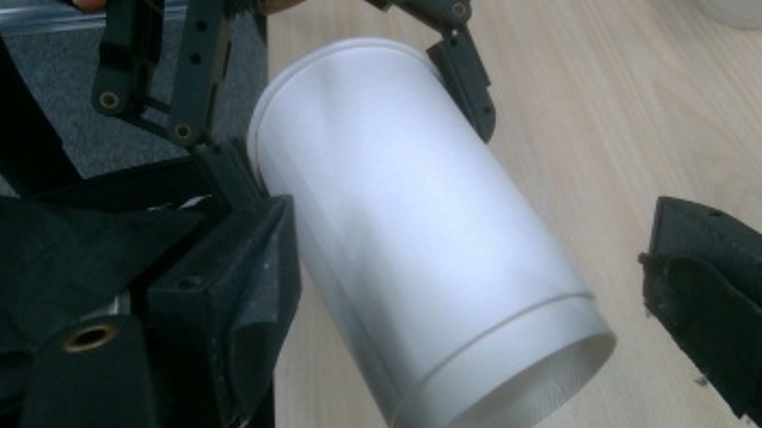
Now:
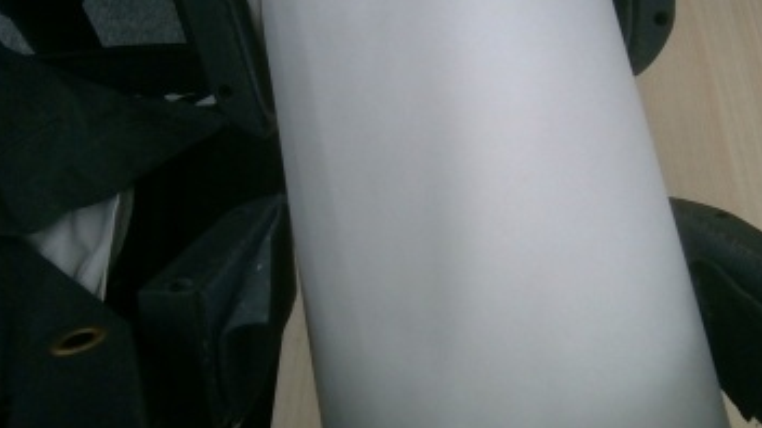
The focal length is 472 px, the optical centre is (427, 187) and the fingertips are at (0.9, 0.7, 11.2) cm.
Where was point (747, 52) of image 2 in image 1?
[608, 74]
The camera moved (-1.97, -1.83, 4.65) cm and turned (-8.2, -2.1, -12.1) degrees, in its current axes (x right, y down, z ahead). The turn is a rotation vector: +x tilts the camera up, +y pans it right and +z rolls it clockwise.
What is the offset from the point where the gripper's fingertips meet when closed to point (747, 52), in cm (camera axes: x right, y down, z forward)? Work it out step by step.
Same point in image 1: (608, 74)
Lens distortion: small
With the camera's turn undone = (608, 74) rotated by (8.2, 2.1, 12.1) degrees = (664, 43)
Disparity in x = 664 - 747 = -83 px
Pixels from centre = 664 - 427 = 237 px
Depth = (focal length * move right - pixels from centre * move ahead) / disparity = (472 * (-1.97) - 237 * 4.65) / (-83) = (-929.84 - 1102.05) / (-83) = -2031.89 / (-83) = 24.5 cm
Right of the camera ≈ 16.8 cm
Down from the camera ≈ -7.1 cm
From the fingertips = (right, down, depth) - fingertips = (16.8, -7.1, 24.5) - (0.9, 0.7, 11.2) = (15.9, -7.8, 13.3) cm
Would closing now pinch that exact spot? no
